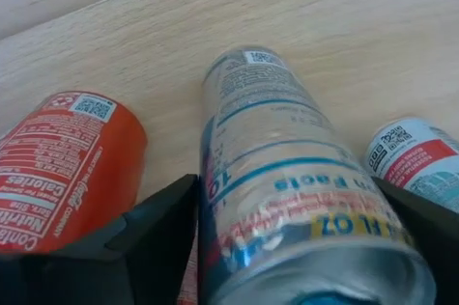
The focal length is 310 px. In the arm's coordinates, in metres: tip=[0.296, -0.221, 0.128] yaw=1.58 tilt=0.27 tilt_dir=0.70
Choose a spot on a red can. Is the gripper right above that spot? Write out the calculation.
Red can: at (38, 184)
Going straight down, the gripper lands at: (245, 91)
Error right in the image ≈ -0.080 m
Error up in the image ≈ 0.006 m (measured parallel to the ground, though from here the point appears below the landing spot)
Image right, in the arm's axes = (cos(yaw), sin(yaw)) = (cos(1.58), sin(1.58)) = (-0.009, 1.000)
Image up, in the arm's axes = (-sin(yaw), cos(yaw)) = (-1.000, -0.009)
Move = error right × image right + error up × image up = -0.080 × (-0.009, 1.000) + 0.006 × (-1.000, -0.009) = (-0.005, -0.080) m
New position = tip + move = (0.296, -0.221) + (-0.005, -0.080) = (0.291, -0.301) m
Distance to move = √((-0.005)² + (-0.080)²) = 0.080 m
Lined up (within 0.02 m)? 0.080 ≥ 0.02, so no
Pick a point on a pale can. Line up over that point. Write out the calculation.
Pale can: at (294, 189)
Going straight down, the gripper lands at: (245, 91)
Error right in the image ≈ -0.007 m (measured parallel to the ground, though from here the point appears right of the landing spot)
Error up in the image ≈ 0.029 m (measured parallel to the ground, though from here the point appears below the landing spot)
Image right, in the arm's axes = (cos(yaw), sin(yaw)) = (cos(1.58), sin(1.58)) = (-0.009, 1.000)
Image up, in the arm's axes = (-sin(yaw), cos(yaw)) = (-1.000, -0.009)
Move = error right × image right + error up × image up = -0.007 × (-0.009, 1.000) + 0.029 × (-1.000, -0.009) = (-0.029, -0.007) m
New position = tip + move = (0.296, -0.221) + (-0.029, -0.007) = (0.267, -0.228) m
Distance to move = √((-0.029)² + (-0.007)²) = 0.030 m
Already lined up (within 0.02 m)? 0.030 ≥ 0.02, so no
